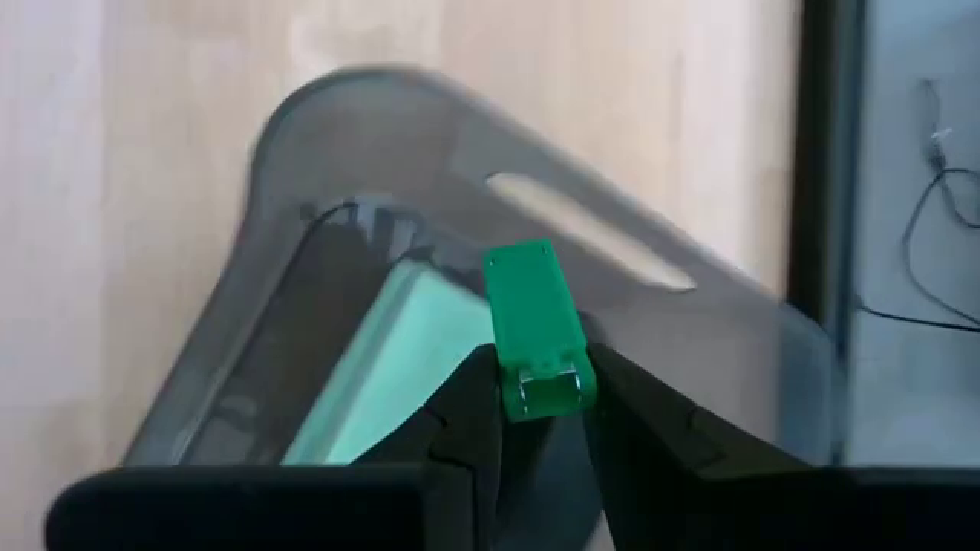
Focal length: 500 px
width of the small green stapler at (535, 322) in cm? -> 1.7 centimetres
